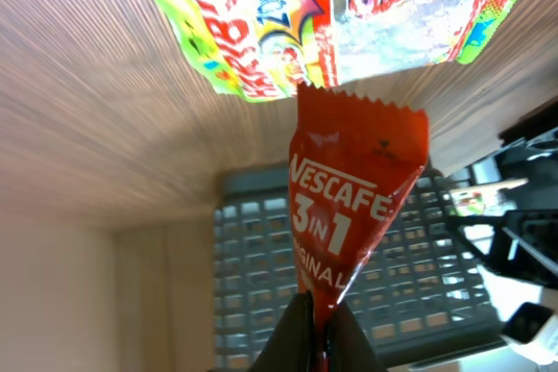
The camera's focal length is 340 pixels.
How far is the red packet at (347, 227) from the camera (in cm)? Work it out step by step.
Actual span: about 4.9 cm
Edges: (336, 306), (366, 99)
Span in the image = sqrt((366 - 336)^2 + (306 - 99)^2) = 209 px
Depth = focal length * actual span / span in the image = 340 * 4.9 / 209 = 8.0 cm
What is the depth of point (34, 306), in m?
0.52
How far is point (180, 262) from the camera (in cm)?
79.9
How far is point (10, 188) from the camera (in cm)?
38.0
